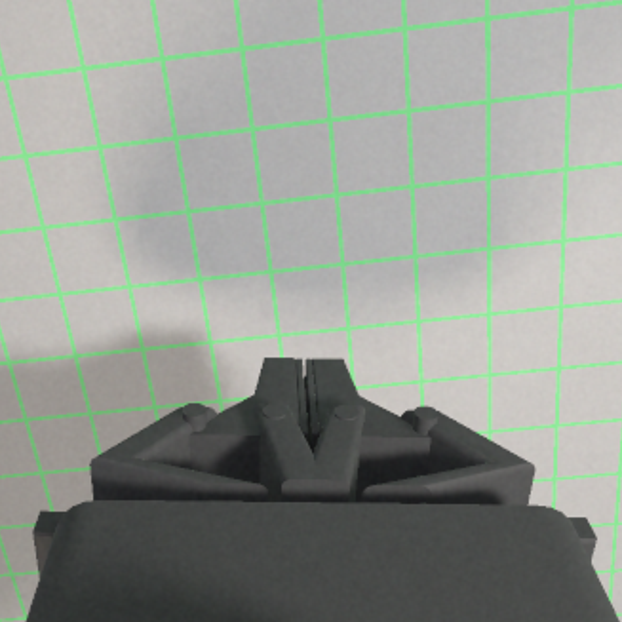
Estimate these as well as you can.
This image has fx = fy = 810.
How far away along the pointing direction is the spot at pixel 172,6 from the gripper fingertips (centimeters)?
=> Along the tool axis, the spot at pixel 172,6 sits beyond the tool tip by 5.7cm.
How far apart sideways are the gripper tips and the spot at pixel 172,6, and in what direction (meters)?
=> The side-to-side move that centers the gripper on the spot at pixel 172,6 is 0.031m left.
